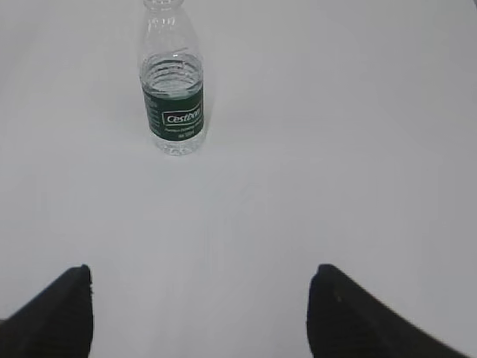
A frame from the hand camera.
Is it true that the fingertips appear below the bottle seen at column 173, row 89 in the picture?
yes

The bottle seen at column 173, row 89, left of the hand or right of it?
left

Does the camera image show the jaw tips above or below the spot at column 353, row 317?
above

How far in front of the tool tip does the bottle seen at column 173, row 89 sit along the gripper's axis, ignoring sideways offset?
~289 mm

